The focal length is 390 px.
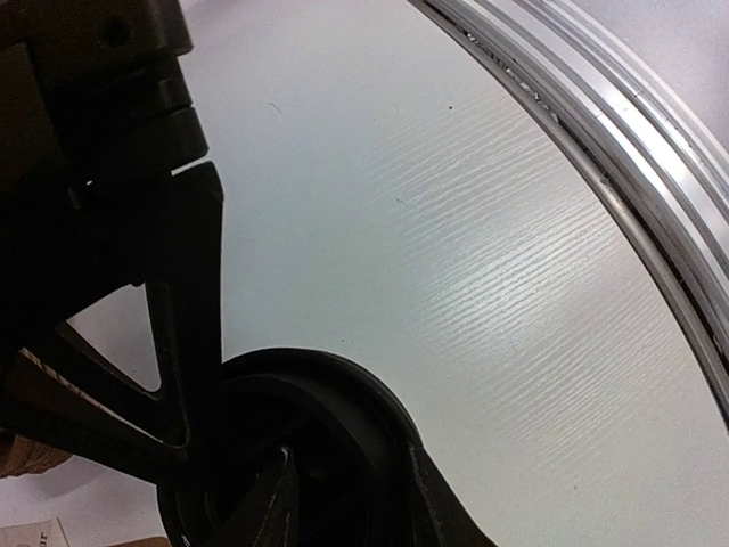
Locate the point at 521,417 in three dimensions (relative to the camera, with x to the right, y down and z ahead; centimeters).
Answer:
(8.6, 7.7, 17.6)

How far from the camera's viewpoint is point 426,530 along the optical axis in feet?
0.220

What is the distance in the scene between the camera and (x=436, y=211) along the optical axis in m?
0.218

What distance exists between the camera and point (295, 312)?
21.4cm

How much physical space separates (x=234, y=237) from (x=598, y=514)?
270 millimetres

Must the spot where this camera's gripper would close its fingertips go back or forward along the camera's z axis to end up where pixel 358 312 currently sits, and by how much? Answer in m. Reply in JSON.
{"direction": "forward", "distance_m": 0.115}

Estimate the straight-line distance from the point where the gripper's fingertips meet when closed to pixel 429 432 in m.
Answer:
0.102

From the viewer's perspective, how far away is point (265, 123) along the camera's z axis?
261 mm

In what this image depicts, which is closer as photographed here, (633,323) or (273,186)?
(633,323)

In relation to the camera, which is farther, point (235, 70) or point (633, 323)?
point (235, 70)

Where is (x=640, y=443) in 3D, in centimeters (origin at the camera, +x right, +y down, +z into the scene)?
(15.7, 9.7, 15.7)

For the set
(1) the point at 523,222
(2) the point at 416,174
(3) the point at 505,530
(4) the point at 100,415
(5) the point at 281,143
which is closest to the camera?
(4) the point at 100,415

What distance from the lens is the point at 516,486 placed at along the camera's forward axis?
0.541 ft

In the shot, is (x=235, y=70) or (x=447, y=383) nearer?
(x=447, y=383)

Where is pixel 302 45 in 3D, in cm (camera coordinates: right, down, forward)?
(-4.2, -18.4, 28.4)

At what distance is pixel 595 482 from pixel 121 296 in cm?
31.7

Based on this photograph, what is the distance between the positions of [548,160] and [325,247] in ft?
0.491

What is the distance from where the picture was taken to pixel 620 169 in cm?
20.4

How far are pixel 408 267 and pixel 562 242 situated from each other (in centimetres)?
9.1

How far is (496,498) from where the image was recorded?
6.49 inches

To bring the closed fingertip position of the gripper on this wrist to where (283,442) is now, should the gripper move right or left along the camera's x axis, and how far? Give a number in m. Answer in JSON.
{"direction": "left", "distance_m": 0.018}

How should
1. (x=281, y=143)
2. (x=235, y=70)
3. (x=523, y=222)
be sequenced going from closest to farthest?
(x=523, y=222)
(x=281, y=143)
(x=235, y=70)

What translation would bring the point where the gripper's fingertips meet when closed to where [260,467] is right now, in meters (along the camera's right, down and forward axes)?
(-0.025, 0.002, 0.001)

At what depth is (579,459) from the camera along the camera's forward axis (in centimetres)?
16.2

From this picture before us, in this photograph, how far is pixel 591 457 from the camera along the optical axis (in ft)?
0.528

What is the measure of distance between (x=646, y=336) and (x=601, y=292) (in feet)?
0.127

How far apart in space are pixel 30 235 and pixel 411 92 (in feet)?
0.826
